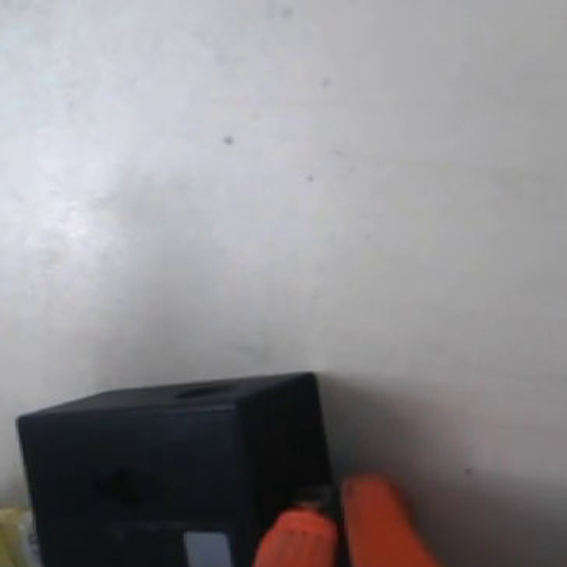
In the plane at right angles to the fingers, the tool must move to align with the black network box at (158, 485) by 1 in to the left and 1 in up.
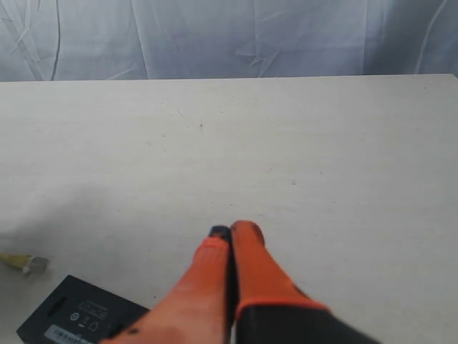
In the plane at right angles to the fingers, the tool must move to align with the black network box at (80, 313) by 4 in to the left and 5 in down.
